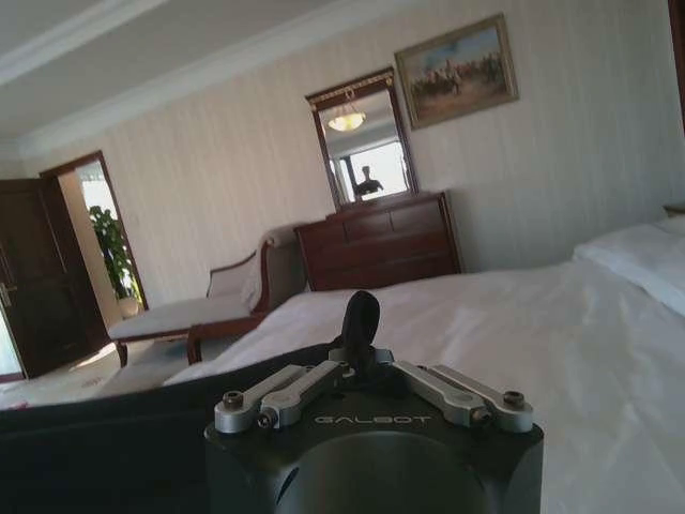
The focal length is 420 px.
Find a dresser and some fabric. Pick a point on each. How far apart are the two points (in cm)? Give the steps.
Dresser: at (389, 243), depth ~ 303.8 cm
Fabric: at (567, 334), depth ~ 74.7 cm
Offset across the image ~ 25.9 cm
Depth offset = 303.8 - 74.7 = 229.1 cm
Distance = sqrt(offset across the image**2 + depth offset**2) = sqrt(25.9**2 + 229.1**2) = 230.6 cm
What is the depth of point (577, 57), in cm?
286.0
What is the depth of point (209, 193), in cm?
398.9
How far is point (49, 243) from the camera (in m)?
4.471
